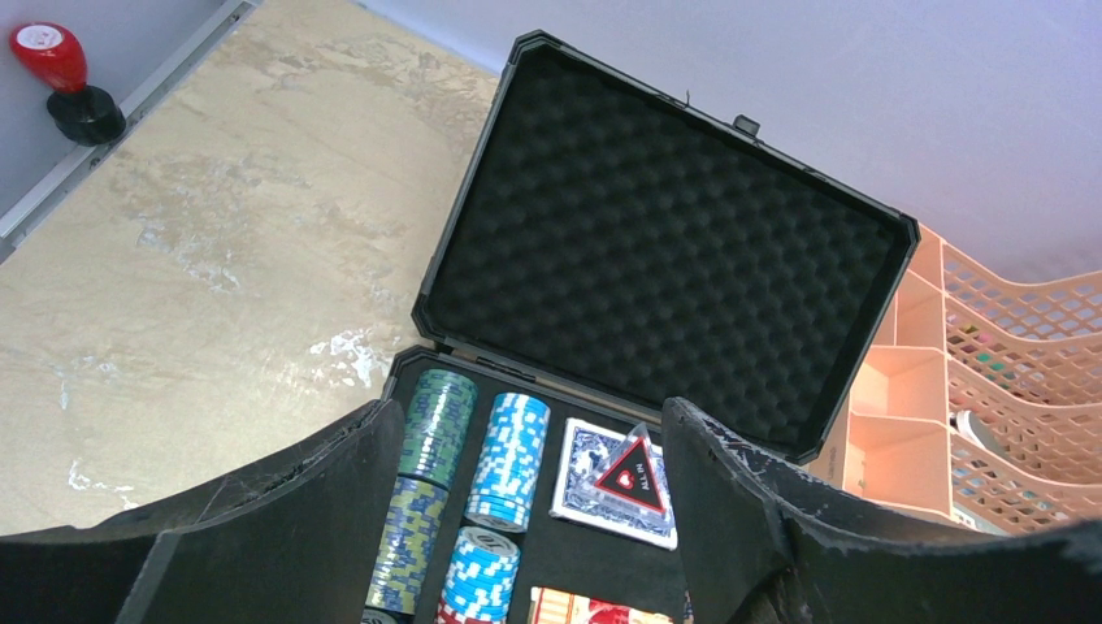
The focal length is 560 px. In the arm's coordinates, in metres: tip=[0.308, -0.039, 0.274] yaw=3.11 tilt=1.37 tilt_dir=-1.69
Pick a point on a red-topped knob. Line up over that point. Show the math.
Red-topped knob: pixel (43, 44)
Going straight down, the gripper lands at: (412, 528)
Error right in the image ~ -0.271 m
Error up in the image ~ 0.282 m
Image right, in the arm's axes = (cos(yaw), sin(yaw)) = (cos(3.11), sin(3.11)) = (-1.000, 0.032)
Image up, in the arm's axes = (-sin(yaw), cos(yaw)) = (-0.032, -1.000)
Move = error right * image right + error up * image up = -0.271 * (-1.000, 0.032) + 0.282 * (-0.032, -1.000) = (0.262, -0.291) m
New position = tip + move = (0.308, -0.039) + (0.262, -0.291) = (0.570, -0.330) m
Distance to move = sqrt(0.262**2 + (-0.291)**2) = 0.392 m
Lined up before the move (within 0.02 m)? 0.392 >= 0.02, so no
